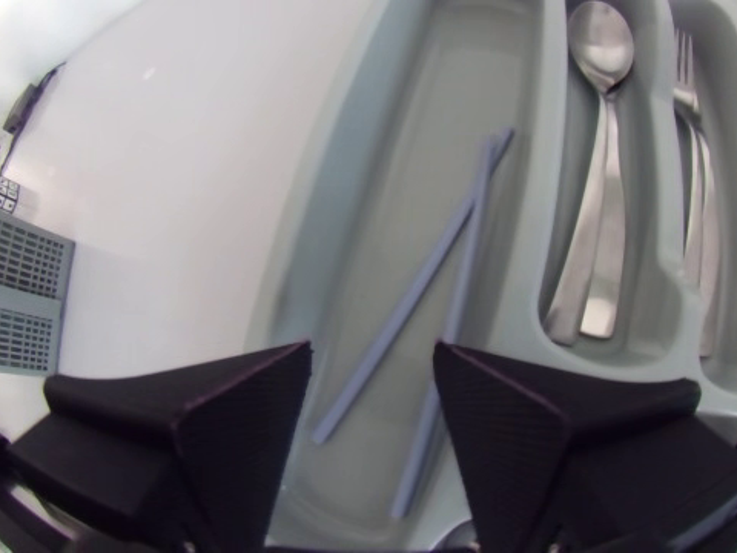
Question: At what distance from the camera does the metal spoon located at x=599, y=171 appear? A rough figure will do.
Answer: The estimated depth of the metal spoon located at x=599, y=171 from the camera is 5 inches.

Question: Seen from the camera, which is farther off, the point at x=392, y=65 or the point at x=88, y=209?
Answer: Comparing the point at x=392, y=65 with the point at x=88, y=209, the object at greater depth is the point at x=88, y=209.

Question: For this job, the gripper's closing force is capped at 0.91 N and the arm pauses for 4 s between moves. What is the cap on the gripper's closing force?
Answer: 0.91 N

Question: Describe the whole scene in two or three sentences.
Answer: A grey divided tray sits on a white surface, holding two thin bluish sticks in one compartment and metal spoons and forks in others. Two dark gripper fingers reach in from the bottom of the view. Part of a grey slotted plastic object shows at the left edge.

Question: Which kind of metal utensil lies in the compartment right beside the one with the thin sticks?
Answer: Spoons lie in the compartment right beside the sticks.

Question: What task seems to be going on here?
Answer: Picking up or sorting utensils

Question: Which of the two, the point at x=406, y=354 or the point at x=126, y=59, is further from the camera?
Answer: Between the point at x=406, y=354 and the point at x=126, y=59, the object deeper in the scene is the point at x=126, y=59.

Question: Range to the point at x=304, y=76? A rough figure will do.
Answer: From the viewpoint of this photo, the point at x=304, y=76 is 8 inches away.

